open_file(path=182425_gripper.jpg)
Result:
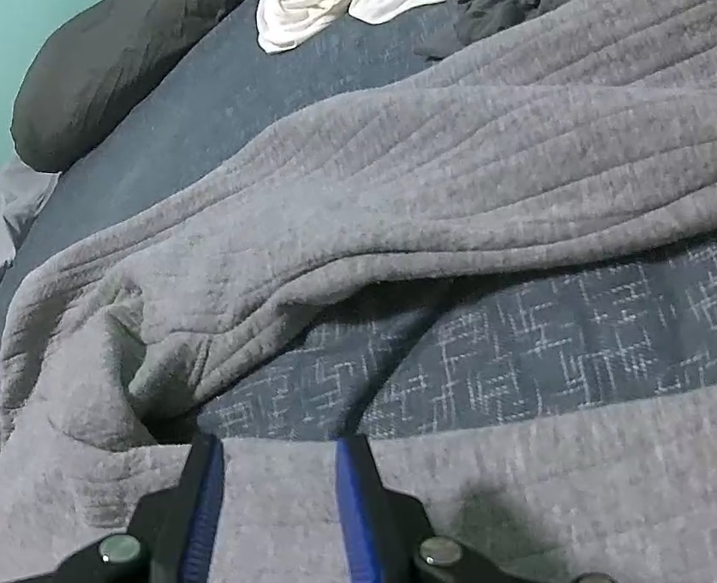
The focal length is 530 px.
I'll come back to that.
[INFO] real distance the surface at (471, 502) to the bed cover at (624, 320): 3.4 inches
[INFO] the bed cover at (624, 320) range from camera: 6.8 inches
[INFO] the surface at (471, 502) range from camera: 5.6 inches
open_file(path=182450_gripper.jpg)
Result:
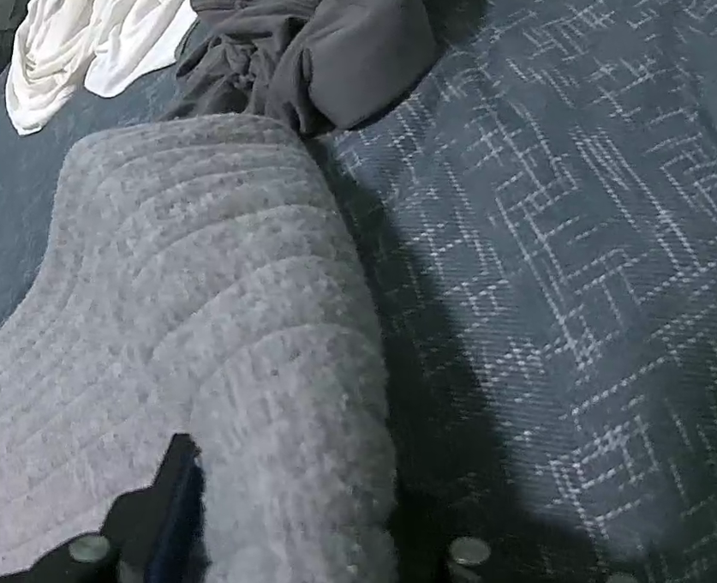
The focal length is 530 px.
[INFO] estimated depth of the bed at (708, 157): 4.4 inches
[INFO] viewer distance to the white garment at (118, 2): 13.8 inches
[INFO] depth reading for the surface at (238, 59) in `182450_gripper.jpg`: 7.8 inches
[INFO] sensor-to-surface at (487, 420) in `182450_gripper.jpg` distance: 4.6 inches
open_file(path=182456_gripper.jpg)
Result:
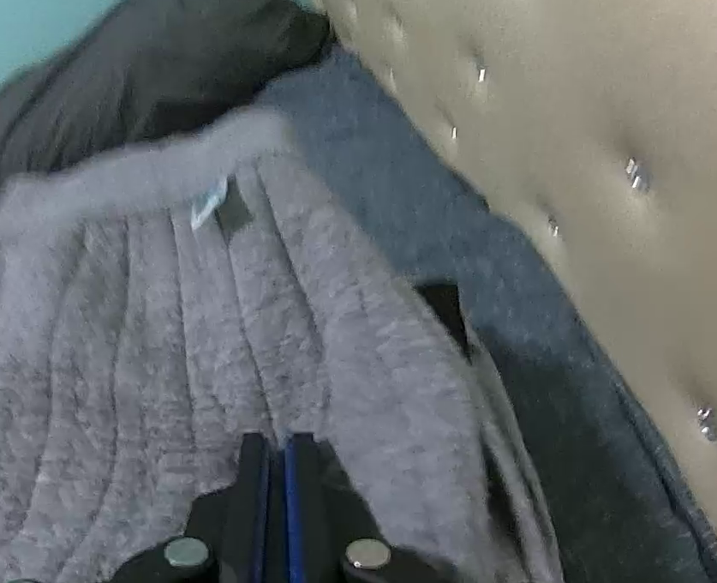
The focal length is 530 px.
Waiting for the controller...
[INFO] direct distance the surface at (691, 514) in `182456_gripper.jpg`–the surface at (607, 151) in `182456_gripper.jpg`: 8.4 inches
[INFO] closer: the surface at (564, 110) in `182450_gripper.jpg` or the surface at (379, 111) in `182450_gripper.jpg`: The surface at (564, 110) in `182450_gripper.jpg`
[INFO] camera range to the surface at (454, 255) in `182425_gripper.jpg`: 7.6 inches
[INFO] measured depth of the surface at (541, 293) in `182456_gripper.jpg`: 16.2 inches
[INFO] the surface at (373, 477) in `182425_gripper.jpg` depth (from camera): 4.0 inches
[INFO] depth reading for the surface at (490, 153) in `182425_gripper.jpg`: 7.9 inches
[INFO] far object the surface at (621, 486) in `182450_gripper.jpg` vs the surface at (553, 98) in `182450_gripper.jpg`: The surface at (553, 98) in `182450_gripper.jpg`
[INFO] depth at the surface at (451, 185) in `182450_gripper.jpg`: 5.8 inches
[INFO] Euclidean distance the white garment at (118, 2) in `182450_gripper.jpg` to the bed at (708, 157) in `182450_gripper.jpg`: 16.5 inches
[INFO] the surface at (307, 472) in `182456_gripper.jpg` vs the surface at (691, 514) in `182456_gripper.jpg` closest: The surface at (307, 472) in `182456_gripper.jpg`
